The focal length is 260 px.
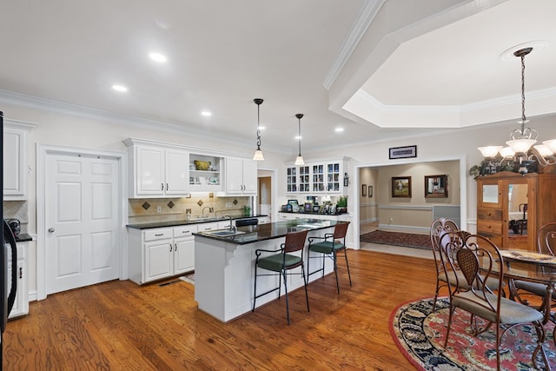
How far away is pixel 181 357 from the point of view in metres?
2.27

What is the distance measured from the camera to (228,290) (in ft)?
9.55

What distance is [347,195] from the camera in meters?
6.43

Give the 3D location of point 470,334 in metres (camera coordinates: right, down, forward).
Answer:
(1.92, 1.48, 2.59)

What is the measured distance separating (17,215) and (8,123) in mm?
1178

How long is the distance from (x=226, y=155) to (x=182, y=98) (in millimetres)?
2082

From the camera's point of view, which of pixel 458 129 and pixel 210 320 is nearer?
pixel 210 320

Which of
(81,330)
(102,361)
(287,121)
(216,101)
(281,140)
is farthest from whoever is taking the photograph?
(281,140)

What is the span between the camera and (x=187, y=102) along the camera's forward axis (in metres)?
3.67

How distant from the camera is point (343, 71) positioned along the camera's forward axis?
8.43ft

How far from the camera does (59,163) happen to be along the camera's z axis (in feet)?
12.2

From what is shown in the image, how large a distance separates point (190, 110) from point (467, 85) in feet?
12.7

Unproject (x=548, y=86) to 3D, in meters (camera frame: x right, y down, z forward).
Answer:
(3.58, -1.31, 3.44)

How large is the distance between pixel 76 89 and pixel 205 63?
71.9 inches

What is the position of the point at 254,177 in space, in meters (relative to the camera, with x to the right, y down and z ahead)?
(-0.54, -0.18, 6.14)

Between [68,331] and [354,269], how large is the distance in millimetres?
4109

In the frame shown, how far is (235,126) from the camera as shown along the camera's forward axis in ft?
16.3

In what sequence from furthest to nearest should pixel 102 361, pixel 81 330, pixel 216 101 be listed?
pixel 216 101, pixel 81 330, pixel 102 361

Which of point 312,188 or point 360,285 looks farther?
point 312,188

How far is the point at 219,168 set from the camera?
221 inches

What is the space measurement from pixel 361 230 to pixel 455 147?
472 centimetres

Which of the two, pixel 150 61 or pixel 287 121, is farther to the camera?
pixel 287 121

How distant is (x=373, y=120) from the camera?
411cm
